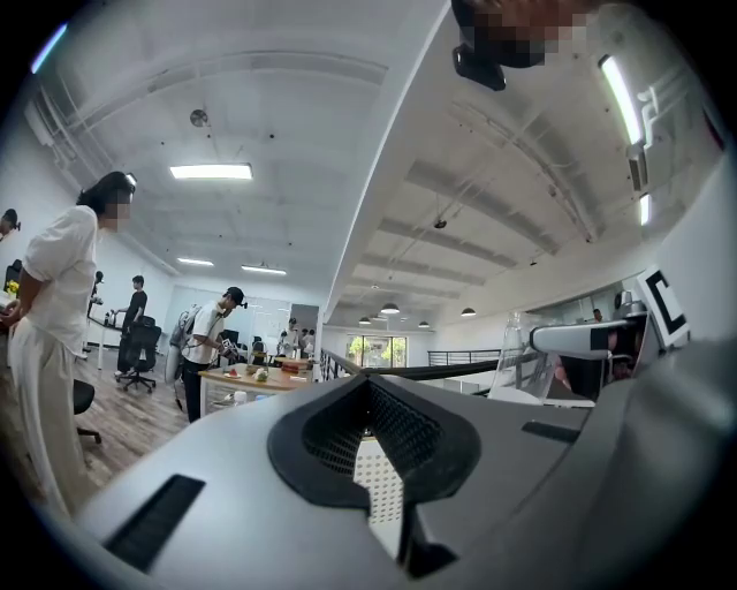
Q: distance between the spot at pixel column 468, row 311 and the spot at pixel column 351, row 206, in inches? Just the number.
193
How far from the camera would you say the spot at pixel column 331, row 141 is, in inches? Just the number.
76
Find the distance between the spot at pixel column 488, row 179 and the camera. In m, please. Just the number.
2.24
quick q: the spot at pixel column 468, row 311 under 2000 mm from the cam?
No
